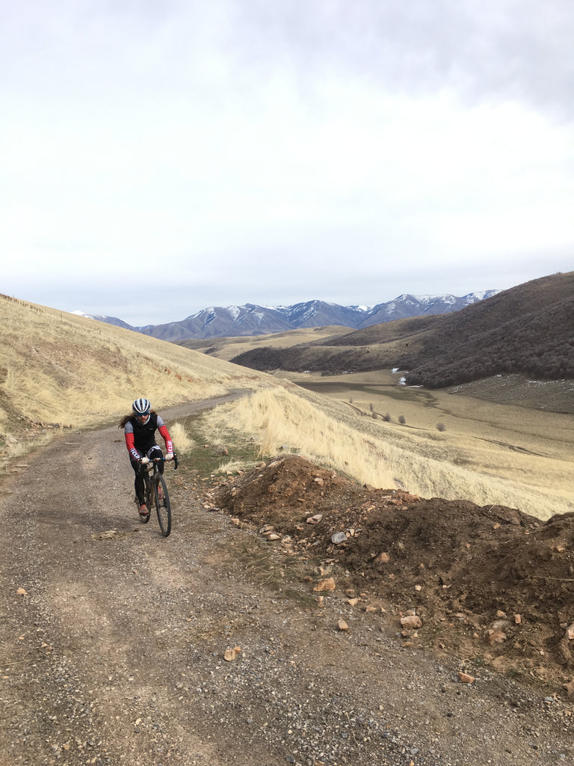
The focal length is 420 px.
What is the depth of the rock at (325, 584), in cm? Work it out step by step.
Edge pixels: (313, 587), (335, 586)
Physical span ≈ 30.6 cm
Apparent span = √((335 - 313)² + (587 - 586)²) = 22 px
Depth = focal length × physical span / apparent span = 420 × 30.6 / 22 = 584.2 cm
